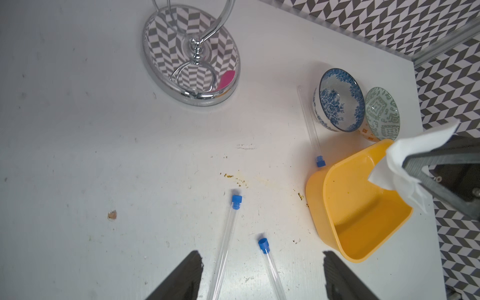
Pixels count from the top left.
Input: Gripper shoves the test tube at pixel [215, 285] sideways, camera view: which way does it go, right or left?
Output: Left.
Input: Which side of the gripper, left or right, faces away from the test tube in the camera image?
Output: Right.
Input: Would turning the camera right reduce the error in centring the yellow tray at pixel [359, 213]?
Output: Yes.
